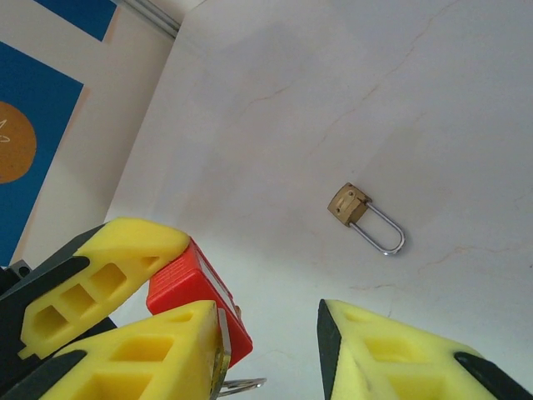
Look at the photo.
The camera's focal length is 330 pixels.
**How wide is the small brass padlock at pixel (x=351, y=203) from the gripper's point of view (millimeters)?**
About 25 mm, judging by the image.

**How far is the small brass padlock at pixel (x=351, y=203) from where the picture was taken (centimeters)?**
The depth is 26.7 cm.

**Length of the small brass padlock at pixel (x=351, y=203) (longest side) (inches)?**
2.7 in, roughly.

